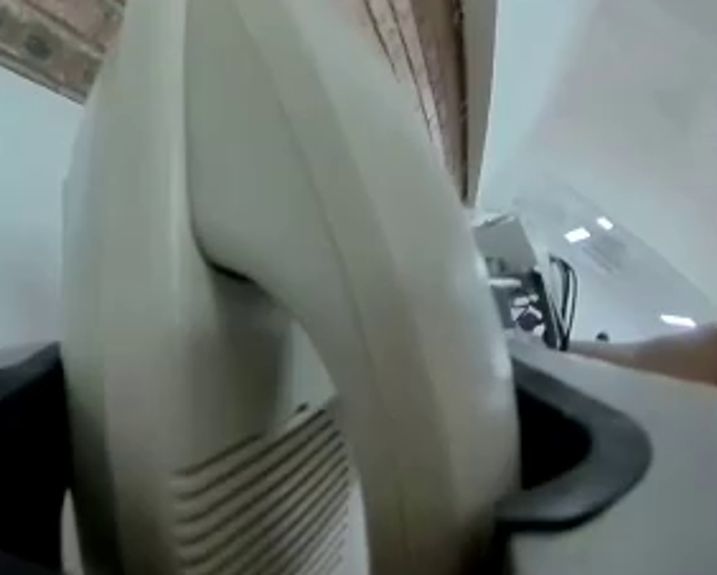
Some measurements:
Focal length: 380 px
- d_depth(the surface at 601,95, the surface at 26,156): 238 centimetres
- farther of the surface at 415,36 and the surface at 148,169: The surface at 415,36
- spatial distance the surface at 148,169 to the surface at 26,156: 30 centimetres
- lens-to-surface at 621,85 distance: 246 centimetres
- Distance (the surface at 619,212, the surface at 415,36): 314 centimetres
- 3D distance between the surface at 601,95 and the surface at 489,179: 117 centimetres
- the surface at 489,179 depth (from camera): 275 centimetres
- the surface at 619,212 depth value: 313 centimetres
